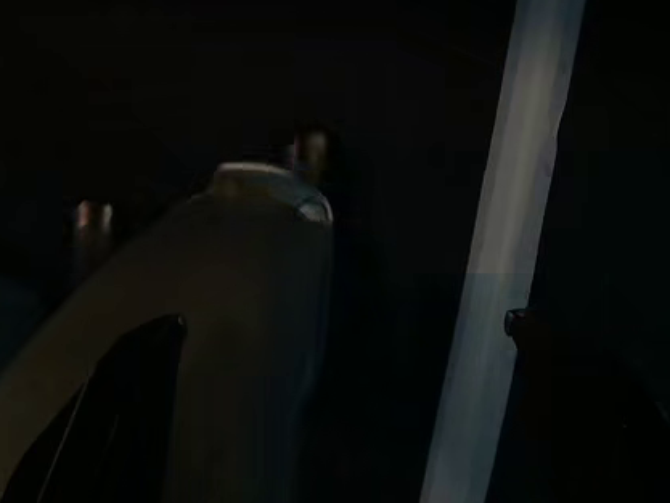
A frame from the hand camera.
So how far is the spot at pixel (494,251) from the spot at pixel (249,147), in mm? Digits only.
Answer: 237
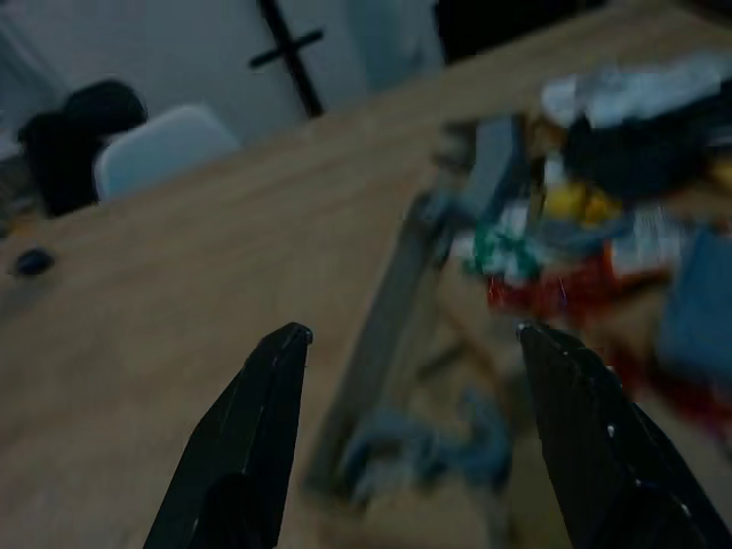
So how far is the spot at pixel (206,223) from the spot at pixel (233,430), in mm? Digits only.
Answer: 480
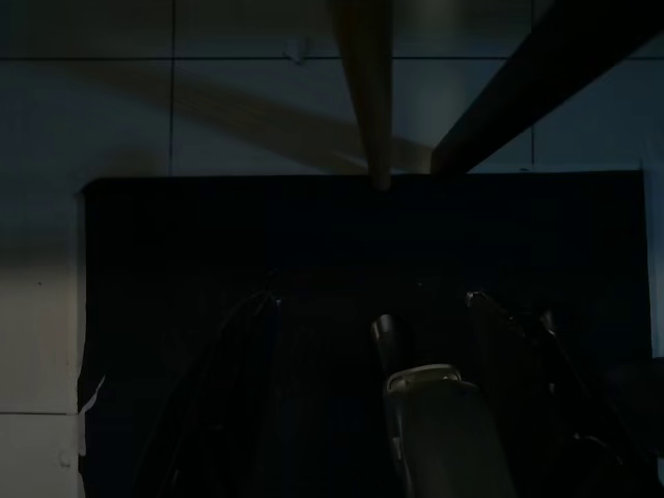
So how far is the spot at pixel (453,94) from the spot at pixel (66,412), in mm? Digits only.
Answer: 763
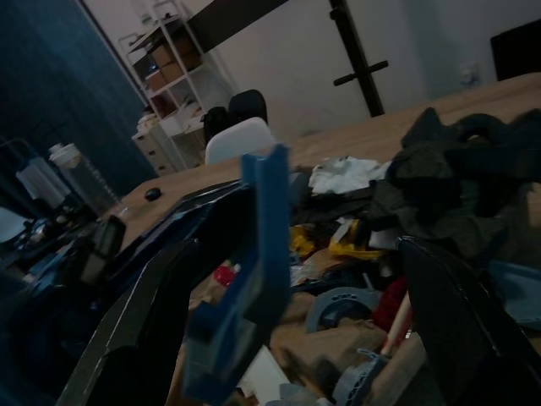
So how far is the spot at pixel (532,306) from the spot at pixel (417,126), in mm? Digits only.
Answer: 133
